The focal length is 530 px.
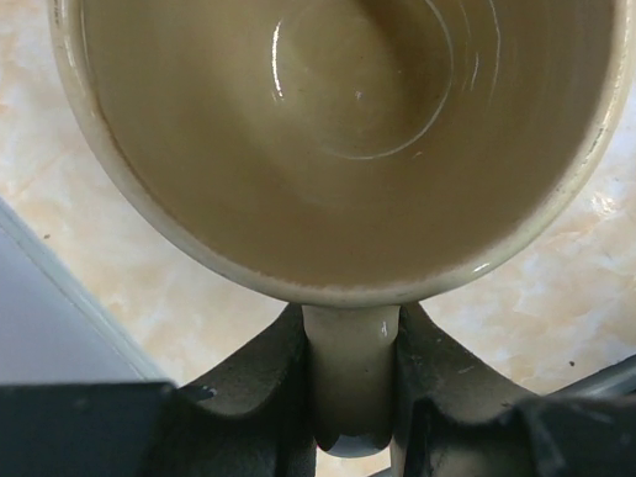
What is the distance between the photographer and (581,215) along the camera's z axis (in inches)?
8.10

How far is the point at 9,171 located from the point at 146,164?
0.194m

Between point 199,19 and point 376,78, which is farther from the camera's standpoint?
point 376,78

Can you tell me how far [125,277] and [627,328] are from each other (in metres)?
0.231

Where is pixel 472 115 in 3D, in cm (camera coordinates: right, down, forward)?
(3.7, -2.9, 12.3)

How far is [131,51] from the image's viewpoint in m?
0.099

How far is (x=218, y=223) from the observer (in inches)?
4.06

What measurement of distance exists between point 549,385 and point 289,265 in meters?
0.190

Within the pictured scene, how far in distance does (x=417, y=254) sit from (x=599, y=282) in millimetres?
156

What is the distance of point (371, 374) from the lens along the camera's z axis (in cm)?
10.7

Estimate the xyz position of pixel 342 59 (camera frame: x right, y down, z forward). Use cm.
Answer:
(0.7, -5.0, 14.8)

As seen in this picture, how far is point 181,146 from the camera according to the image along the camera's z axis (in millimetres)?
111

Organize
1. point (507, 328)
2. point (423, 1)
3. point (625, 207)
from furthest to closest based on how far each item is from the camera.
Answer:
point (507, 328) > point (625, 207) > point (423, 1)

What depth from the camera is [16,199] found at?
0.259 meters

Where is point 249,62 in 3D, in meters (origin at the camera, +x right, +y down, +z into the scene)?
(-0.017, -0.045, 0.136)

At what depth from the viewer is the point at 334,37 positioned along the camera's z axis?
0.481 feet

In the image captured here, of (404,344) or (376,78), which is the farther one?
(376,78)

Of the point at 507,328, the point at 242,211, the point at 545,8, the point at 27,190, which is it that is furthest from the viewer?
the point at 27,190

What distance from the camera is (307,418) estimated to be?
0.349 feet

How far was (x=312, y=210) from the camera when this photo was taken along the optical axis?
0.123 m

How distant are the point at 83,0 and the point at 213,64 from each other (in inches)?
1.67

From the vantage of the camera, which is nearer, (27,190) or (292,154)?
(292,154)

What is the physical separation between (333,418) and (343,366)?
1.3 cm
